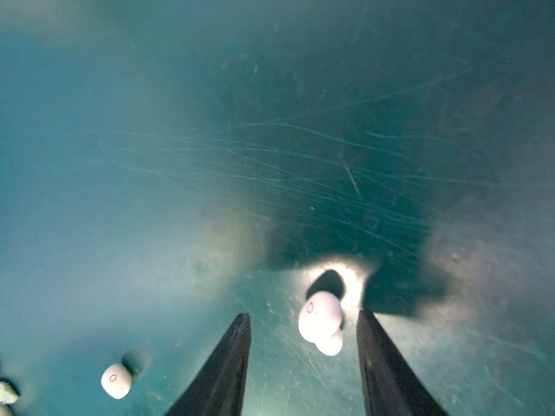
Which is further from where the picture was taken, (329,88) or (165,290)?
(165,290)

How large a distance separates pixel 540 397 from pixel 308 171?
119 mm

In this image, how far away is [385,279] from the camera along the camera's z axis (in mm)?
94

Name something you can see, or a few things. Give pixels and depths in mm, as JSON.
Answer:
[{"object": "whitish earbud", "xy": [320, 321], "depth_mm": 99}]

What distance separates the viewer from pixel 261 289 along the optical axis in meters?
0.122

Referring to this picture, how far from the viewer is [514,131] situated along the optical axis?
0.062 meters

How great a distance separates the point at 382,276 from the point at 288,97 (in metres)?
0.076

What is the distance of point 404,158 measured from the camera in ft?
0.250

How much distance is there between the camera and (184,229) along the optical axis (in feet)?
0.426

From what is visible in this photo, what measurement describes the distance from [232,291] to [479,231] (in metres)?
0.113

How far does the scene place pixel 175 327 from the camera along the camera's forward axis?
162mm

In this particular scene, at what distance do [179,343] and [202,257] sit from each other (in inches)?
2.83

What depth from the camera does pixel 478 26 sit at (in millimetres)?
57

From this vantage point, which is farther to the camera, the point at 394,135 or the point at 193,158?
the point at 193,158

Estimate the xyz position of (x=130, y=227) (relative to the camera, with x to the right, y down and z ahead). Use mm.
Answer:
(-86, 10, 147)

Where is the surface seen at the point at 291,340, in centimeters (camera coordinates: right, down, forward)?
(0.8, 6.4, 12.6)

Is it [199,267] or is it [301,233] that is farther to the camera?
[199,267]

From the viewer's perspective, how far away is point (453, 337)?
0.090m
